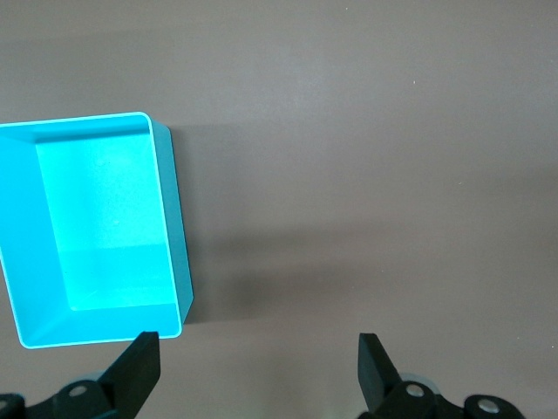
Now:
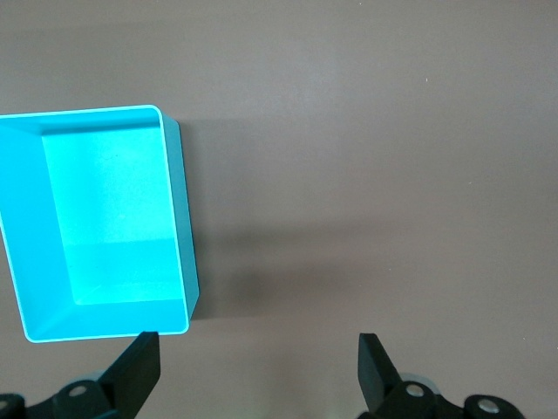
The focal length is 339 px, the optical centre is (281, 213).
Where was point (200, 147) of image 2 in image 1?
[192, 153]
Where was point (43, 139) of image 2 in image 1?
[36, 147]
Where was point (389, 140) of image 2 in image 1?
[378, 142]
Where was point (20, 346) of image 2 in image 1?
[15, 352]
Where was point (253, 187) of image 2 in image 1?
[244, 191]
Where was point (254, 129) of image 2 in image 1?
[244, 134]
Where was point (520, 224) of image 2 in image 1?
[510, 223]
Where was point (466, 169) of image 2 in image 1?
[456, 170]
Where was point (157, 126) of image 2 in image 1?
[147, 132]
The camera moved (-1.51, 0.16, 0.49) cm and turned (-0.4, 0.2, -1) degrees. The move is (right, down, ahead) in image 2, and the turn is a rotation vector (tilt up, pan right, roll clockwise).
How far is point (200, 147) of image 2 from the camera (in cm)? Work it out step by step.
In image 1: (192, 153)
Lens distortion: small
Corrected for the turn = (192, 153) rotated by (0.4, -0.2, 1) degrees = (192, 149)
Disparity in x = 192 - 200 = -8 px, too small to triangulate
Depth ≈ 53.3 cm
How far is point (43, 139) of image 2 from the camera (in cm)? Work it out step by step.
In image 1: (36, 147)
Lens distortion: small
Corrected for the turn = (36, 147) rotated by (0.4, -0.2, 1) degrees = (35, 140)
Disparity in x = 35 - 43 = -8 px, too small to triangulate
Depth ≈ 52.6 cm
